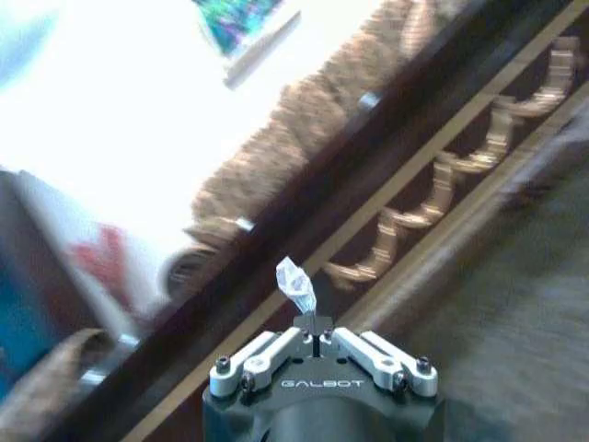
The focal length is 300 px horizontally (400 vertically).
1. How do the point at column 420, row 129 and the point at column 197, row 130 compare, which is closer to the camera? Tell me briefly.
The point at column 420, row 129 is the nearer one.
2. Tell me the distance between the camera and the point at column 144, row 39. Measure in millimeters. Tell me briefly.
About 2042 mm from the camera.
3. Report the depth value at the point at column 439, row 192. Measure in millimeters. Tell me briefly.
It's about 447 mm away.
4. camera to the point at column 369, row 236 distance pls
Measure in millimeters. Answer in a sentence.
The camera is 442 mm from the point at column 369, row 236.
